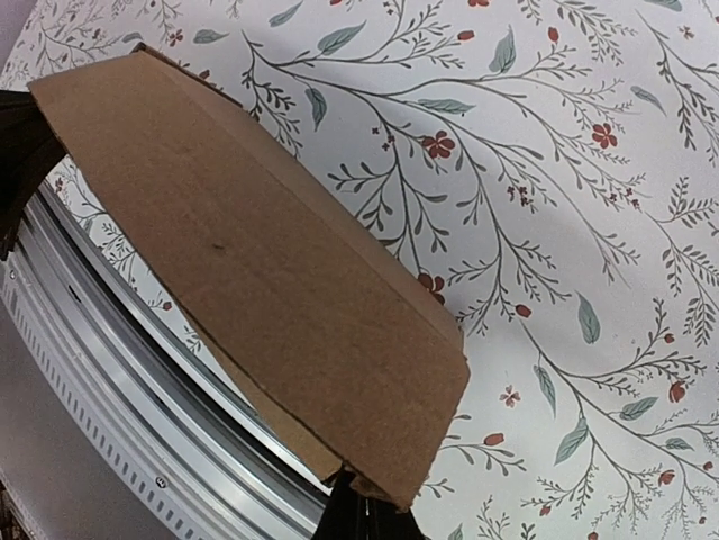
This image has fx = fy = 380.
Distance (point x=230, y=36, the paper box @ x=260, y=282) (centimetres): 21.5
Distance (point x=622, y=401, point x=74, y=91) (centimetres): 27.8
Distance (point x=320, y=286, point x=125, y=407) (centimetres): 25.8
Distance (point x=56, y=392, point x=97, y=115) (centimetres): 32.9
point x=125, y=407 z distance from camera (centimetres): 25.0
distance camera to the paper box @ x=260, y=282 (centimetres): 8.5
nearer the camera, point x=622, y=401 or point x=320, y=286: point x=320, y=286
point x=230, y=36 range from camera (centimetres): 21.5
